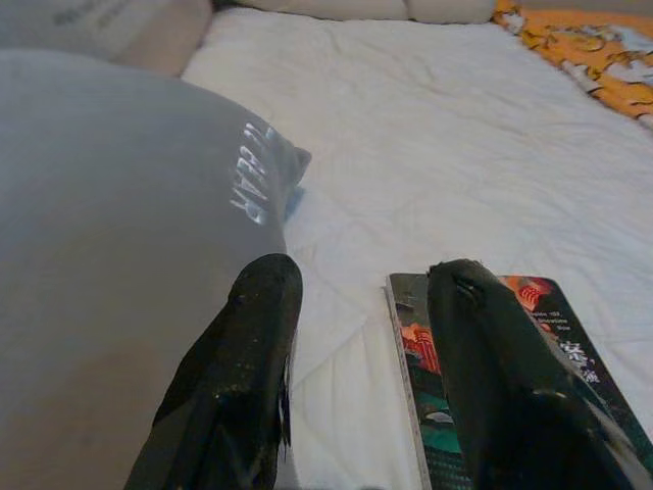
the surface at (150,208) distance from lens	6.7 inches
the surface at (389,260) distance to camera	14.3 inches
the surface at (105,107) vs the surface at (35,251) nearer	the surface at (35,251)
